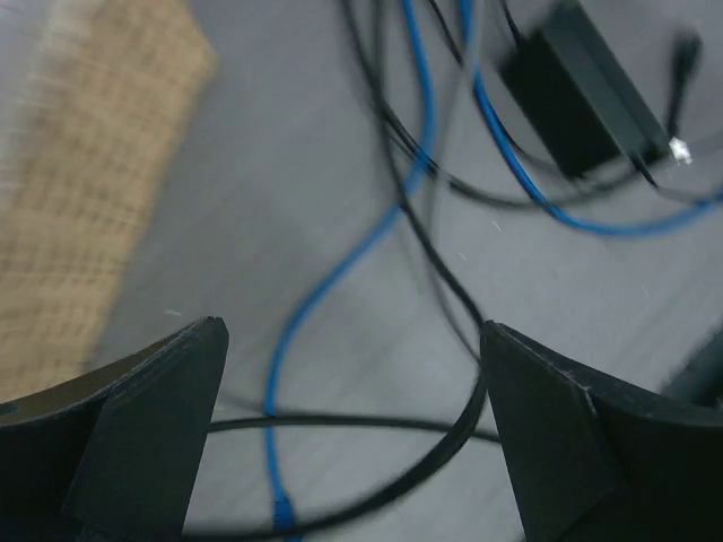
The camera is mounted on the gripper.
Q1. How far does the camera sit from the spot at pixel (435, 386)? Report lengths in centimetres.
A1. 31.8 cm

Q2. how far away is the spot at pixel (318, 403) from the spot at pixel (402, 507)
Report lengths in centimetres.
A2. 9.5 cm

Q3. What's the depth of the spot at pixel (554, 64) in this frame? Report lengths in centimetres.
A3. 28.5 cm

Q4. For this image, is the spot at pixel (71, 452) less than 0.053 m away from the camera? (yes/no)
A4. no

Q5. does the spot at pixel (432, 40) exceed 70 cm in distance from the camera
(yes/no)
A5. no

